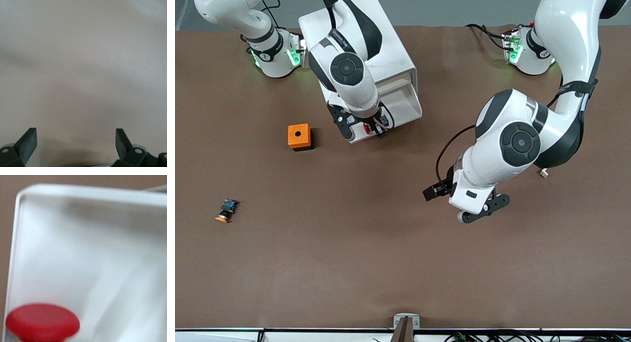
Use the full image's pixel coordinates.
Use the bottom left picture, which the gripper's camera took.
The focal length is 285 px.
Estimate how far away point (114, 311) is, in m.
0.16
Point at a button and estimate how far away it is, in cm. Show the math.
Position in the image: (39, 324)
Opposite edges: (6, 325), (80, 325)
Size in the image = 80 - 6 = 74 px
True size ≈ 3.6 cm
Depth = focal length · true size / size in the image = 285 · 3.6 / 74 = 13.9 cm
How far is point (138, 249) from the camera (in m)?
0.15
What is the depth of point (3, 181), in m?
0.29
